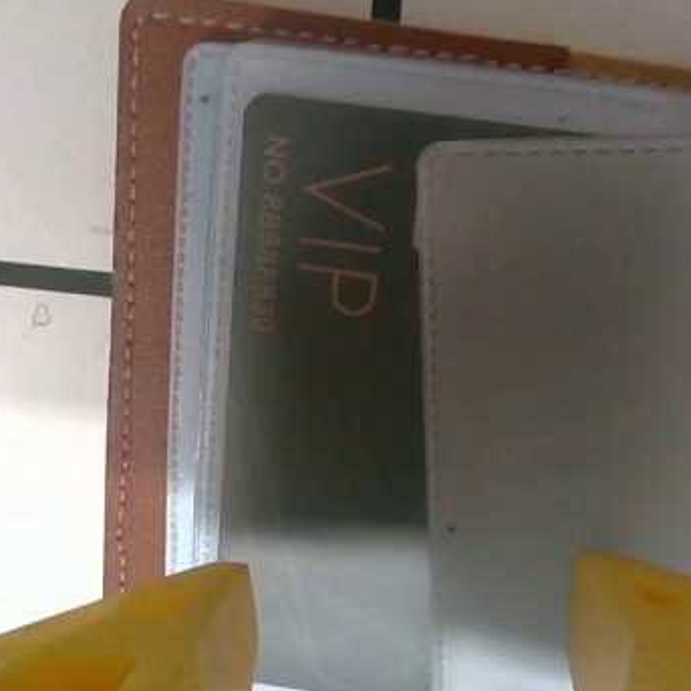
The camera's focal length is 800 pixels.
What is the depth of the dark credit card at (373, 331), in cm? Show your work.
True size: about 5.5 cm
Edges: (350, 525), (400, 111)
Size in the image = sqrt((400 - 350)^2 + (525 - 111)^2) = 417 px
Depth = focal length * true size / size in the image = 800 * 5.5 / 417 = 10.6 cm
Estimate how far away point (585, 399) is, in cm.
9.5
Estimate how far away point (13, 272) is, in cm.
12.3
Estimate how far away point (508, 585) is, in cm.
10.2
